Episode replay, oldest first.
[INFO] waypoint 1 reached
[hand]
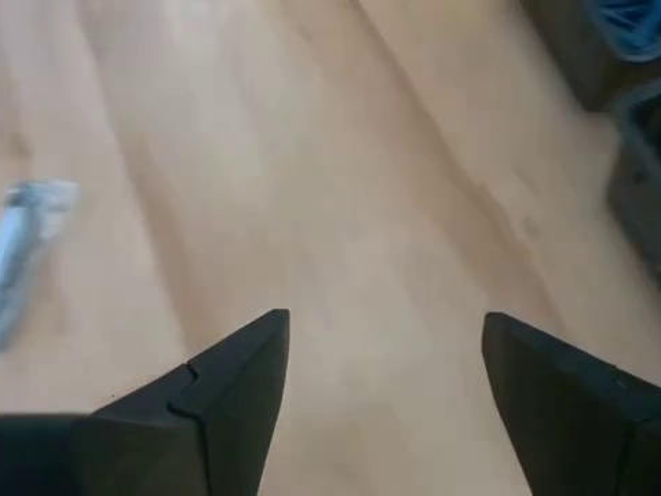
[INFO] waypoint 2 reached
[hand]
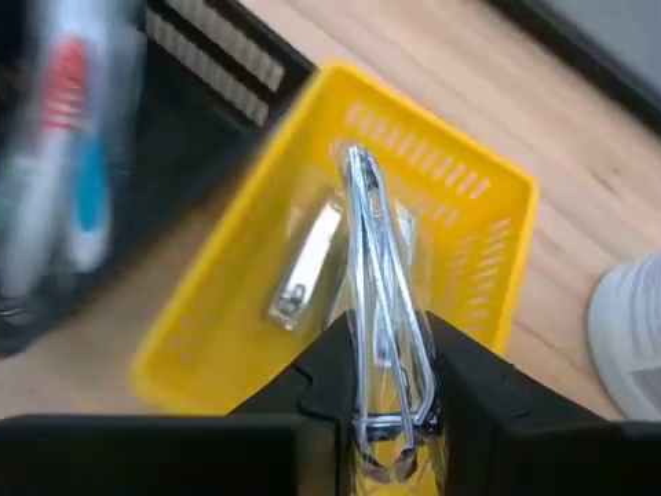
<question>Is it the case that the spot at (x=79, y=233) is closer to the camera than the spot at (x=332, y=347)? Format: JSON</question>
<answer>{"estimate": false}</answer>
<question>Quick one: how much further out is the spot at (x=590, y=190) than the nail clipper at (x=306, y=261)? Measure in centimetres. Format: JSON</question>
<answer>{"estimate_cm": 11.1}</answer>
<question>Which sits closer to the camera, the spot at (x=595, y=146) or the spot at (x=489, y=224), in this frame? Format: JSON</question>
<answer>{"estimate": "spot at (x=489, y=224)"}</answer>
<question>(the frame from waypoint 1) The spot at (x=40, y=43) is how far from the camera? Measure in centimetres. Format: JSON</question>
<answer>{"estimate_cm": 25.4}</answer>
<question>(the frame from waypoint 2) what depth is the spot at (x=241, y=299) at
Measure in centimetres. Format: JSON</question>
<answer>{"estimate_cm": 19.2}</answer>
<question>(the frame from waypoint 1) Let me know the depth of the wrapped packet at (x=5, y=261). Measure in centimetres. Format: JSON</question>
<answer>{"estimate_cm": 20.8}</answer>
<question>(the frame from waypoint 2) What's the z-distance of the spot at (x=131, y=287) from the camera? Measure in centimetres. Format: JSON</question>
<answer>{"estimate_cm": 19.5}</answer>
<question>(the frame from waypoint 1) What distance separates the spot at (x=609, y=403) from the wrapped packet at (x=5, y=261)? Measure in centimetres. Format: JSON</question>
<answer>{"estimate_cm": 23.8}</answer>
